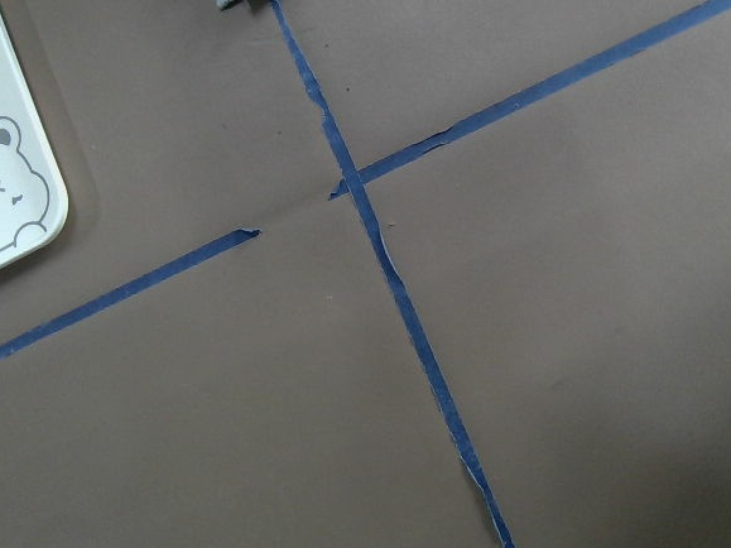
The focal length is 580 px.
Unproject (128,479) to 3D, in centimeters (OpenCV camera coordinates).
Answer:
(-17.2, 14.9, 42.8)

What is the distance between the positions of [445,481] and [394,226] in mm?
167

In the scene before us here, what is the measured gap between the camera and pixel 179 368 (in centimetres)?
41.8

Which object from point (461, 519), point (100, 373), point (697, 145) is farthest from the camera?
point (100, 373)

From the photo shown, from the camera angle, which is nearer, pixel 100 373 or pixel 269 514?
pixel 269 514

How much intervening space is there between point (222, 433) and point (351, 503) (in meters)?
0.101

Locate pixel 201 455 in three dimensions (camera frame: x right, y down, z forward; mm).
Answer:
(-115, 127, 415)

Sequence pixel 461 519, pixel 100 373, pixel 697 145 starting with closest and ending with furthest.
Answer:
1. pixel 697 145
2. pixel 461 519
3. pixel 100 373

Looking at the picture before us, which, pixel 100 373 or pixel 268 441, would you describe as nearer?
pixel 268 441

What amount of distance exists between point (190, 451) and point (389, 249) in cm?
20.2

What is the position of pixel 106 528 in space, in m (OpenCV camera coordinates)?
(-0.189, 0.186, 0.433)

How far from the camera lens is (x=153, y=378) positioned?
42.2 cm

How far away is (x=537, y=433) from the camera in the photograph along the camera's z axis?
36.3 cm

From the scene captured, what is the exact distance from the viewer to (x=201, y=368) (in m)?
0.414

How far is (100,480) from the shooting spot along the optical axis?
434 mm

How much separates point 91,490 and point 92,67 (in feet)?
1.023

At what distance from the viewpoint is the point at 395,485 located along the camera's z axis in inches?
15.11

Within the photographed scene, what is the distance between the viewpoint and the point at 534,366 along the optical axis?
0.363 metres

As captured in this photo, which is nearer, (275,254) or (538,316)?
(538,316)

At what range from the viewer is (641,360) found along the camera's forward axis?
0.349 meters

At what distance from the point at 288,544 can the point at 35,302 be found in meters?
0.258

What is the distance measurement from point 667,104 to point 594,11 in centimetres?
7.2

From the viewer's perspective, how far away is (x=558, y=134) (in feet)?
1.172
